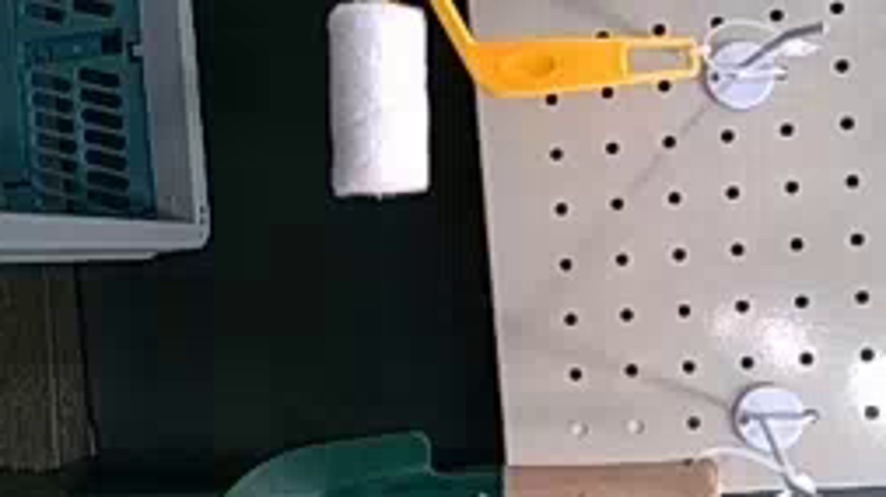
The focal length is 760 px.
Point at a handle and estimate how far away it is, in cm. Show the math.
Location: (656, 484)
Edges: (505, 486), (715, 482)
Size in the image = sqrt((715 - 505)**2 + (486 - 482)**2) = 210 px
Actual size ~ 8.6 cm
Depth = focal length * actual size / size in the image = 760 * 8.6 / 210 = 31.1 cm
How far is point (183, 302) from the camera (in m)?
0.457
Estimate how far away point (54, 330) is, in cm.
44.8
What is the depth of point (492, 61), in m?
0.319
